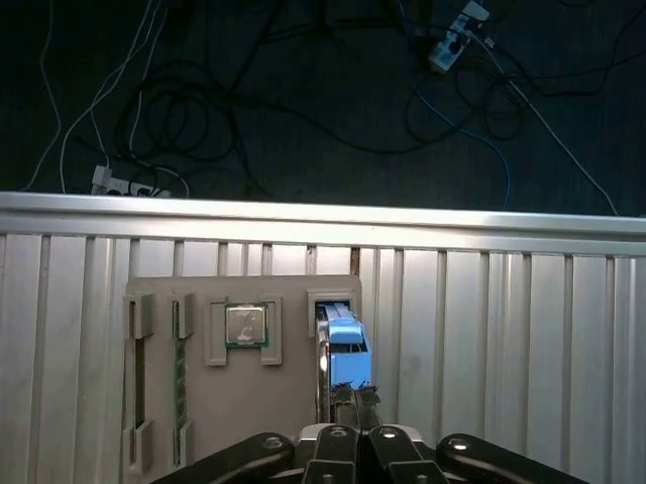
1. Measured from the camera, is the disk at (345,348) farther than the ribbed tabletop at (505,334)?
no
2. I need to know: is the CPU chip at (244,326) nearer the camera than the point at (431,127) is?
yes
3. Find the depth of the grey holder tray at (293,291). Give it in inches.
13.9 inches
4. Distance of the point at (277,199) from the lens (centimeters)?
118.8 centimeters
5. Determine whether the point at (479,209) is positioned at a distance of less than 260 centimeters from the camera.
yes
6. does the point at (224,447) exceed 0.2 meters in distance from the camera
yes
